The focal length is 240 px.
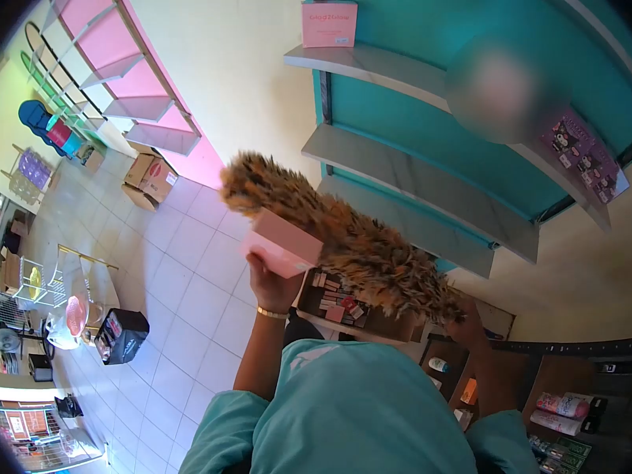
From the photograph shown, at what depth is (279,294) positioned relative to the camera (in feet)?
1.061

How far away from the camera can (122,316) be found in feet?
3.499

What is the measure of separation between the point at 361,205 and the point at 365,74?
1.568 ft

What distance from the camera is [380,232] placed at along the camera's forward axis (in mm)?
314

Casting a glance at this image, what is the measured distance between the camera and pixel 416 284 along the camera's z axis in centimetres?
32.3

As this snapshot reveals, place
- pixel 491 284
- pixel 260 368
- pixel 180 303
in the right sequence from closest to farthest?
pixel 260 368
pixel 491 284
pixel 180 303

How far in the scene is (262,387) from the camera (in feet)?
1.091

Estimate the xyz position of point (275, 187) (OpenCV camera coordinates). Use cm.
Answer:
(-5.4, -6.6, 31.8)

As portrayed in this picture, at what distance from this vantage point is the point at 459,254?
0.661 m

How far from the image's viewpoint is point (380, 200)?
71.0cm

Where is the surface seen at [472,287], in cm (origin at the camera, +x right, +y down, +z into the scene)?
(77.4, 24.6, 100.0)

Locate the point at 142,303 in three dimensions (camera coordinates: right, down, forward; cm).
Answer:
(-118.1, 43.8, 129.9)

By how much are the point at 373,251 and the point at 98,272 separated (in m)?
2.003

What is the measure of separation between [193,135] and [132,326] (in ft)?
3.997

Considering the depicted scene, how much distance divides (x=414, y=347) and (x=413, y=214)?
2.269 feet

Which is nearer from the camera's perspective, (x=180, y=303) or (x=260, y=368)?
(x=260, y=368)

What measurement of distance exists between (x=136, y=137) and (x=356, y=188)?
1.177m

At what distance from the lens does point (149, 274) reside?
1376mm

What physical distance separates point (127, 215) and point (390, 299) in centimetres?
202.8

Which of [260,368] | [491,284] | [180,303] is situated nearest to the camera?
[260,368]

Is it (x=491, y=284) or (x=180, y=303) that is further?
(x=180, y=303)

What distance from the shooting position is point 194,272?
1354mm
